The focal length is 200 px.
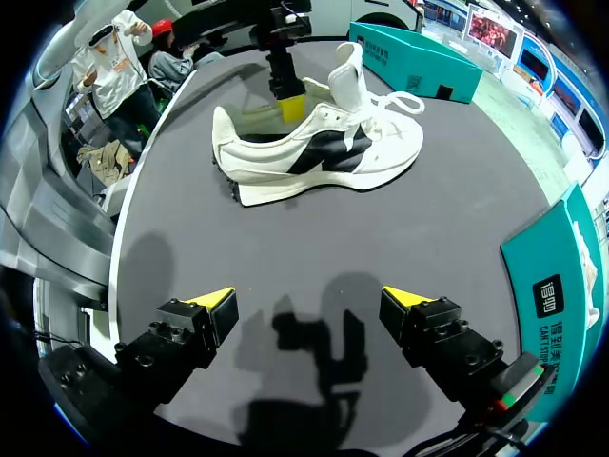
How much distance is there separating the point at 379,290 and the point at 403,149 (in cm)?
18.5

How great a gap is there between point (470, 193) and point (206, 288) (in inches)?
16.02

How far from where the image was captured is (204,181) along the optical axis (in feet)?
0.934

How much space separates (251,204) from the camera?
253 mm

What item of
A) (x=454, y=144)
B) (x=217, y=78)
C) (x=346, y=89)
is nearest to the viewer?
(x=346, y=89)

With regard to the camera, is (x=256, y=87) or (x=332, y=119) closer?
(x=332, y=119)

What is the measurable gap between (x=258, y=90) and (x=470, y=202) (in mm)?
508

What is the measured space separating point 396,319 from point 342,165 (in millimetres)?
189

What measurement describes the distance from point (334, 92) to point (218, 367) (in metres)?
0.316

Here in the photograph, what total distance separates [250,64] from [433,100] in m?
0.606

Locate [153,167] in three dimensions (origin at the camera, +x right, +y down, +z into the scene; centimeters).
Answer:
(-32.6, -10.9, 32.1)

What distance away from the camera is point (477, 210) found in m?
0.236

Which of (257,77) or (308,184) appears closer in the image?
(308,184)

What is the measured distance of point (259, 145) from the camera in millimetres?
188

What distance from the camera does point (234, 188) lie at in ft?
0.819

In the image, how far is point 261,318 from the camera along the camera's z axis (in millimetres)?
192

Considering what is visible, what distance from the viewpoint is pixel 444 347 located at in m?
0.047

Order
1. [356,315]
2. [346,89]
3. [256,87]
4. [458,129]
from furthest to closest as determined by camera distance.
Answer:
1. [256,87]
2. [458,129]
3. [356,315]
4. [346,89]

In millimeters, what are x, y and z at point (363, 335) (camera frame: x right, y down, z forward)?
(57, 120, 178)

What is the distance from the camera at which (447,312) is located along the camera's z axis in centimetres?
6.2

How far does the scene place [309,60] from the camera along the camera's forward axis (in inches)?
20.24

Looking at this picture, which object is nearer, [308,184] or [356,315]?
[356,315]

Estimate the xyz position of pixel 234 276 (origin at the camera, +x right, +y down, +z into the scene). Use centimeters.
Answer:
(-8.5, 6.6, 21.4)
